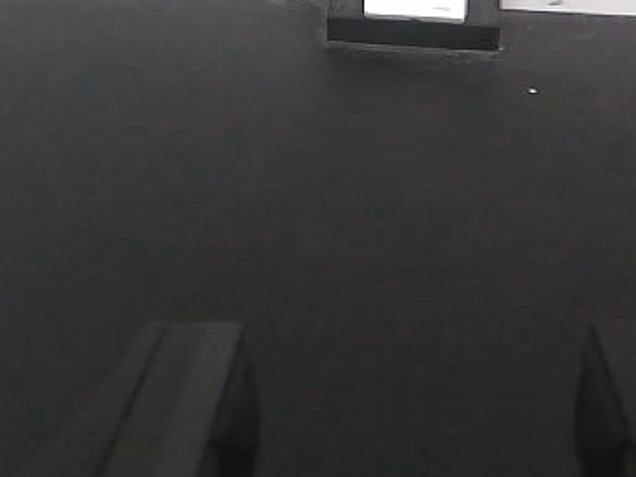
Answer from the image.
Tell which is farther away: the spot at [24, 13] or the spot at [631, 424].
spot at [24, 13]

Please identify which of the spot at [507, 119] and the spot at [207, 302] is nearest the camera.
spot at [207, 302]

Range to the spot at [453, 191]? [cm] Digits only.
59.8

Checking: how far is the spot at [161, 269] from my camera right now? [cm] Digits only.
54.4

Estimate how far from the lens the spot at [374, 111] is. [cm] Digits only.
68.1

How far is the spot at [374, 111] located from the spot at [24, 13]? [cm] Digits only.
33.6

